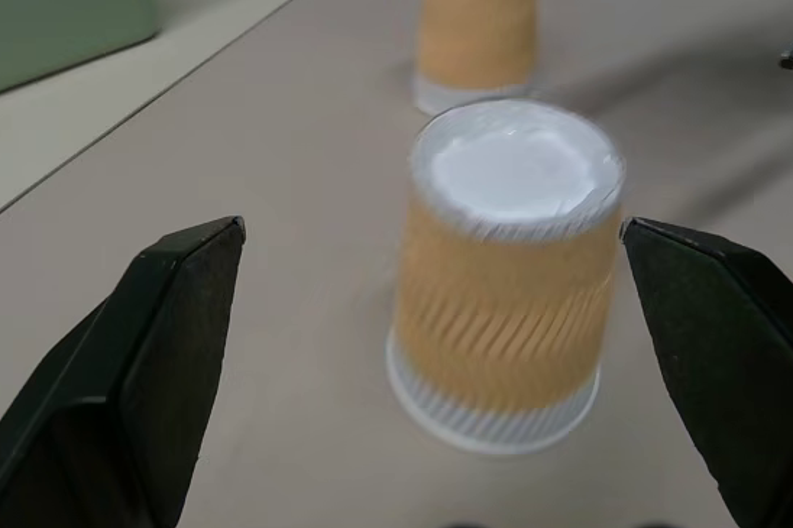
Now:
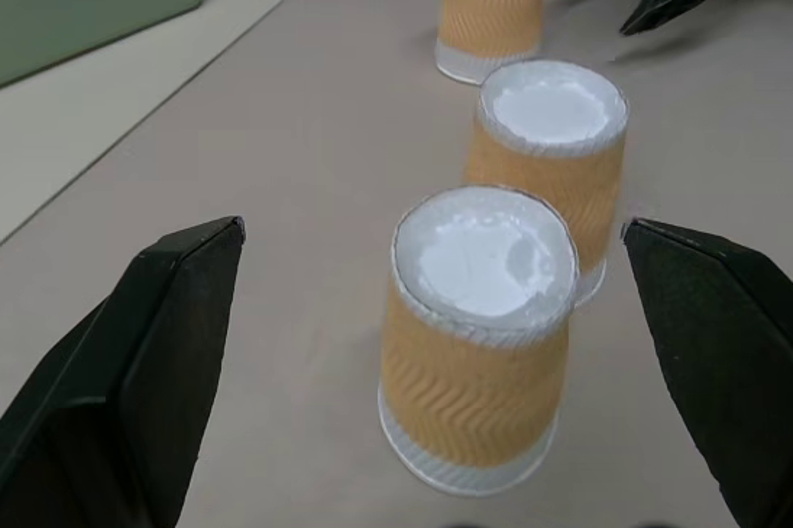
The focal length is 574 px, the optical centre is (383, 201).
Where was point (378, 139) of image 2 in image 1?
[341, 184]
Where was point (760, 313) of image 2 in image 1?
on the gripper
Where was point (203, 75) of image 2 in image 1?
[146, 112]
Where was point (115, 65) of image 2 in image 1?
[48, 101]
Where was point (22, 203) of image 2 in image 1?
out of view
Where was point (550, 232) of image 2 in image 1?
moved
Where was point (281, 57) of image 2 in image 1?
[237, 91]
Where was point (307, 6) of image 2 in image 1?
[272, 38]
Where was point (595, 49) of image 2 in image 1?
[595, 82]
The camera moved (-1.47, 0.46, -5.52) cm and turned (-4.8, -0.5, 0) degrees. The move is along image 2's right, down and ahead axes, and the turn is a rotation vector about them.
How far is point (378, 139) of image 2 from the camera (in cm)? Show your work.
Same point in image 1: (341, 184)
Lens distortion: small
Without the rotation = (341, 184) rotated by (4.8, 0.5, 0) degrees = (346, 136)
Shift in x = 346 - 378 = -32 px
Pixels from centre = 346 - 383 = -37 px
Depth = (focal length * move right - pixels from centre * move ahead) / shift = (574 * (-1.47) - (-37) * (-5.52)) / (-32) = (-843.78 - 204.24) / (-32) = -1048.02 / (-32) = 32.8 cm
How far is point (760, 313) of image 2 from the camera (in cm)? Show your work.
Same point in image 1: it moves with the camera, so can't triangulate
Depth ≈ 6.8 cm
